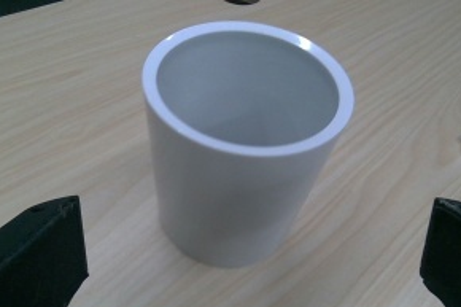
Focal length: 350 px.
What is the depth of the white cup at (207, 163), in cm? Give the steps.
True span ≈ 12.0 cm
Edge pixels: (169, 236), (279, 30)
Span in pixels = √((279 - 169)² + (236 - 30)²) = 234 px
Depth = focal length × true span / span in pixels = 350 × 12.0 / 234 = 17.9 cm
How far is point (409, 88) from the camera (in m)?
0.309
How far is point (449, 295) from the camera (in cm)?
7.8
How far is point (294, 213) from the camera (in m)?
0.178
